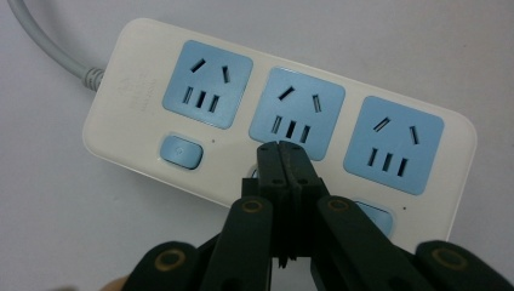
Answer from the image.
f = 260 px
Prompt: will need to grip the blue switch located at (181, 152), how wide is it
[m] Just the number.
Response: 0.012

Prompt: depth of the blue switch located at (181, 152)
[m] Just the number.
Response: 0.116

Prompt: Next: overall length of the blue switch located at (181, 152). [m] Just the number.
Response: 0.018

